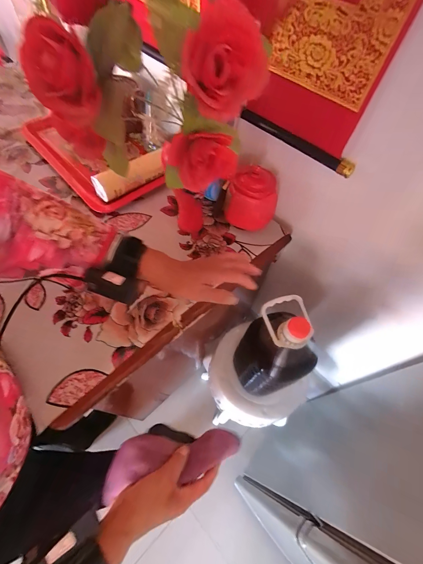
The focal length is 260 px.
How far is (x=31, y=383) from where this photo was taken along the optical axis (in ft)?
1.301

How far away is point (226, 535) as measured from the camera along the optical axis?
1040 mm

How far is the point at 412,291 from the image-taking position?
49.5 cm

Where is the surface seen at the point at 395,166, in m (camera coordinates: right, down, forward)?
(0.285, -0.178, 0.396)

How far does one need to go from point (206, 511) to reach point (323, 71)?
1.531 metres

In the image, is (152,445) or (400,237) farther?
(400,237)

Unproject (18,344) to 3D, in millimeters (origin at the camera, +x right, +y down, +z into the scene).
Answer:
(-322, 105, 428)

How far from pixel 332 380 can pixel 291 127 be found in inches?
30.56

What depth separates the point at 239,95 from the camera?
19.6cm

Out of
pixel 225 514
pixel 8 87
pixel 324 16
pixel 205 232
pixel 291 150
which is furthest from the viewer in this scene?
pixel 225 514

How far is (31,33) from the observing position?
18.0 centimetres

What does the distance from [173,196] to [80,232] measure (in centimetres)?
35.1

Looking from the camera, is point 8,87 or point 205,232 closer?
point 205,232

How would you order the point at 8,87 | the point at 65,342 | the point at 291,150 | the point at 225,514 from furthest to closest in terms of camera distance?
the point at 225,514 → the point at 8,87 → the point at 291,150 → the point at 65,342

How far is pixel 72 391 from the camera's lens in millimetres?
395

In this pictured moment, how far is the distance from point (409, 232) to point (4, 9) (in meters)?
1.727

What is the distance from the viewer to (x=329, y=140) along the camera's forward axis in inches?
17.00

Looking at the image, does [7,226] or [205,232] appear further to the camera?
[205,232]

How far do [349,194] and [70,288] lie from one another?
1.808ft

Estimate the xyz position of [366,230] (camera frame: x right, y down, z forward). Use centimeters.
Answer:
(30.2, -10.0, 49.7)

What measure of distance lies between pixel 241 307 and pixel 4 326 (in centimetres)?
70.2

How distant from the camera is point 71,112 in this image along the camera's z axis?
21.0 cm

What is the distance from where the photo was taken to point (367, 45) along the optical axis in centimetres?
32.1
